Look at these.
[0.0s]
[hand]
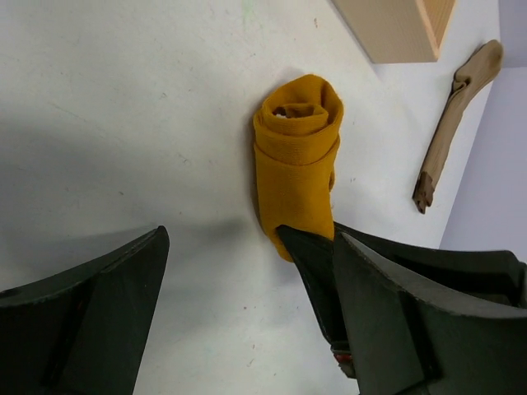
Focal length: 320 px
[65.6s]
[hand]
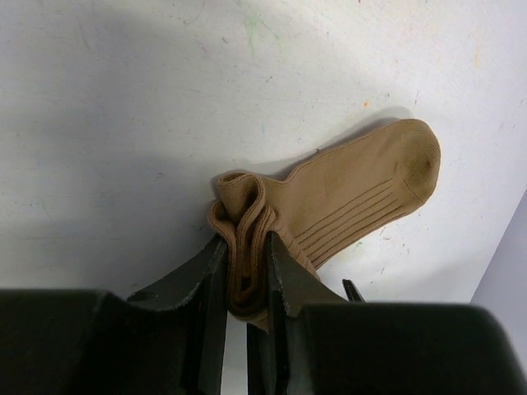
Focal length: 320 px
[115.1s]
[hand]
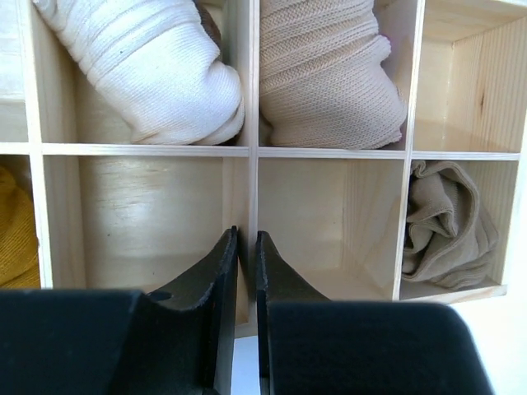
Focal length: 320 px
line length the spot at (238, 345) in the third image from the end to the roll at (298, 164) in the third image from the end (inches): 5.7
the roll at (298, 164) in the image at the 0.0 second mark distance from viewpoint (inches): 6.9
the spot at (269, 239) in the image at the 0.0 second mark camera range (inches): 9.2
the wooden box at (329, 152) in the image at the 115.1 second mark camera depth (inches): 5.4
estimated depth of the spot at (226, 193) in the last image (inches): 6.7
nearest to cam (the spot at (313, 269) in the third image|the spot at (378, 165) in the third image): spot at (378, 165) in the third image
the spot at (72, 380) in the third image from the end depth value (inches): 3.1
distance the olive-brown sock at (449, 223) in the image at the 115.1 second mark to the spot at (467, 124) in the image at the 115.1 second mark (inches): 3.2
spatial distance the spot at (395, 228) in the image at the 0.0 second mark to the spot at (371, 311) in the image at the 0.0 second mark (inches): 14.3
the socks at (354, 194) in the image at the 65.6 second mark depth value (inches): 7.8
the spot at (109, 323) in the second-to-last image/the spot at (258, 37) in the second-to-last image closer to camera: spot at (109, 323) in the second-to-last image
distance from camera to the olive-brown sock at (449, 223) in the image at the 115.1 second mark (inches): 6.2
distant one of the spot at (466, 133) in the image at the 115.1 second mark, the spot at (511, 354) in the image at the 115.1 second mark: spot at (511, 354) in the image at the 115.1 second mark
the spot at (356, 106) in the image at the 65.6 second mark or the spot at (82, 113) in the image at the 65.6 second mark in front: spot at (82, 113) in the image at the 65.6 second mark
